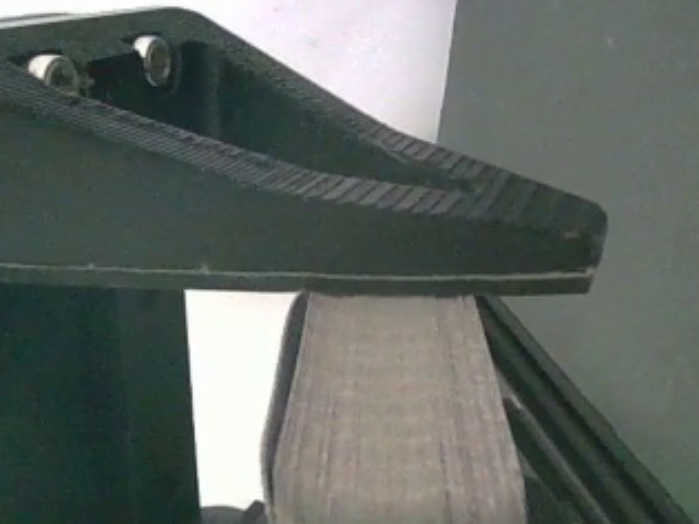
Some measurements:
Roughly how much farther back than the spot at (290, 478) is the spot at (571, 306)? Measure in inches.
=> Around 12.1 inches.
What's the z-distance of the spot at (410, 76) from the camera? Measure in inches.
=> Around 23.1 inches.
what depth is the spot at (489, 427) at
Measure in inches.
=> Around 2.9 inches.
